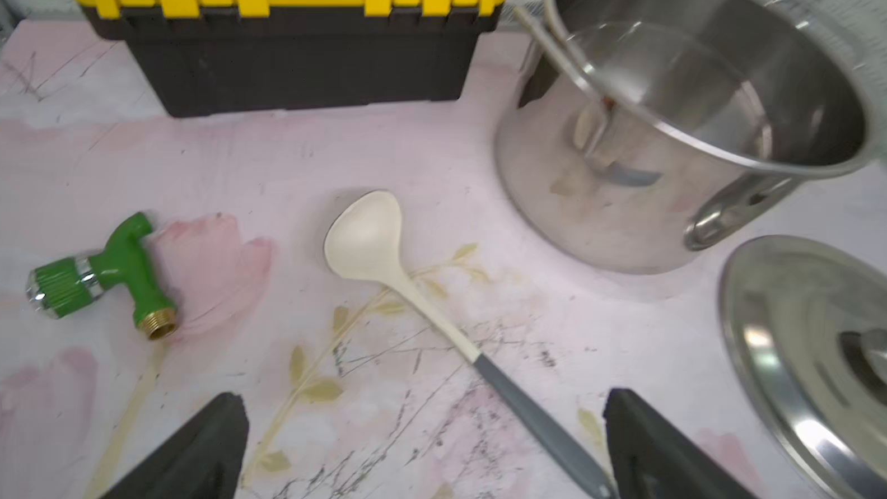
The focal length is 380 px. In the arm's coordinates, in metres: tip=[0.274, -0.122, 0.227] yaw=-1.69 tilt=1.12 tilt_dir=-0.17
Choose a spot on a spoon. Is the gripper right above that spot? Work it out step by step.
Spoon: pixel (499, 387)
Going straight down, the gripper lands at: (390, 470)
Gap right in the picture ≈ 0.084 m
Gap up in the picture ≈ 0.052 m
Picture right, in the arm's axes = (cos(yaw), sin(yaw)) = (cos(-1.69), sin(-1.69)) = (-0.119, -0.993)
Picture up, in the arm's axes = (-sin(yaw), cos(yaw)) = (0.993, -0.119)
Move = gap right × picture right + gap up × picture up = 0.084 × (-0.119, -0.993) + 0.052 × (0.993, -0.119) = (0.042, -0.090) m
Goal = tip + move = (0.274, -0.122) + (0.042, -0.090) = (0.316, -0.212) m
Length of the move = √(0.042² + (-0.090)²) = 0.099 m
Lined up (within 0.02 m)? 0.099 ≥ 0.02, so no
